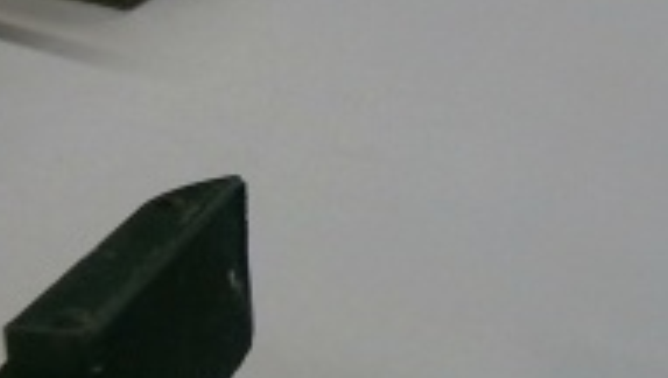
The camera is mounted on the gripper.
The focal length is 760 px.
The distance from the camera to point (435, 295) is 0.21 m.
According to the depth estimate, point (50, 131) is 0.31 m from the camera.
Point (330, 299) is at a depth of 0.22 m.
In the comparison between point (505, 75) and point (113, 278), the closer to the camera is point (113, 278).
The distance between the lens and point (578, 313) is 0.20 m.
